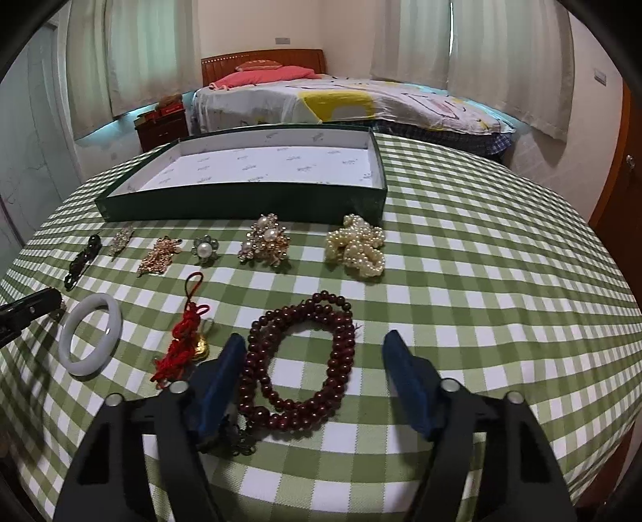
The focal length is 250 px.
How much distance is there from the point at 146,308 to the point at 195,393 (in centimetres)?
10.4

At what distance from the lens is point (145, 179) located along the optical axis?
0.950ft

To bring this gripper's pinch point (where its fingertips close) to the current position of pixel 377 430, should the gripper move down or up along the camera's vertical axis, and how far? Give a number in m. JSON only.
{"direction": "down", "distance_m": 0.033}

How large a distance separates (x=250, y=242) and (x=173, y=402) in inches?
4.81

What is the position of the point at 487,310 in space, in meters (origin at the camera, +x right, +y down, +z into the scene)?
(0.117, 0.023, 0.134)

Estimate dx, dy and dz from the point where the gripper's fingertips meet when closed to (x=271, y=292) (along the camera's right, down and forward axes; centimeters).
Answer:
(-2.6, -2.6, 2.0)

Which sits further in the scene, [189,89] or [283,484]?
[189,89]

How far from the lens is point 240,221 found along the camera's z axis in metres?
0.204

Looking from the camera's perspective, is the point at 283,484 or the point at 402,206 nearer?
the point at 283,484

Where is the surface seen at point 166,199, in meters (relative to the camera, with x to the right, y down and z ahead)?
(-0.138, -0.072, 0.195)

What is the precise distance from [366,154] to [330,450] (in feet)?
1.111

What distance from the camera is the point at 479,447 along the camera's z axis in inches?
2.96

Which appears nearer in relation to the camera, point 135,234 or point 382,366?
point 382,366

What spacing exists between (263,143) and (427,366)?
37.5 centimetres

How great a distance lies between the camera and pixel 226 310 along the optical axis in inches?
5.54

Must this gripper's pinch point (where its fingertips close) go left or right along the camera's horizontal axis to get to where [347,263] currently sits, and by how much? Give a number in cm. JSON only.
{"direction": "right", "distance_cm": 2.1}

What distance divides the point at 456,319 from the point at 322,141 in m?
0.310

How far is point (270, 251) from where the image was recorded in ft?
0.533

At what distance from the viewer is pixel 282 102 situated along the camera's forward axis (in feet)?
1.693

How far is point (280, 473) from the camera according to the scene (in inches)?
3.10

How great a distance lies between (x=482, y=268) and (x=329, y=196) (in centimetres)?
13.3

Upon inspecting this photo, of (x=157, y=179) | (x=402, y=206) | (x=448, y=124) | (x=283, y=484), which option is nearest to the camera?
(x=283, y=484)

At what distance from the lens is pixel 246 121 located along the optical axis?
754 millimetres

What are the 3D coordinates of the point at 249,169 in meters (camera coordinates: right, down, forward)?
(-0.079, -0.134, 0.283)

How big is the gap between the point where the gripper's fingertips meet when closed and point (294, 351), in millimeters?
13

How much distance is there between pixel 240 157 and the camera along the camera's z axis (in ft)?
1.045

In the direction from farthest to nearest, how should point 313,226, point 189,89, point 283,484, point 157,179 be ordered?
point 189,89 → point 157,179 → point 313,226 → point 283,484
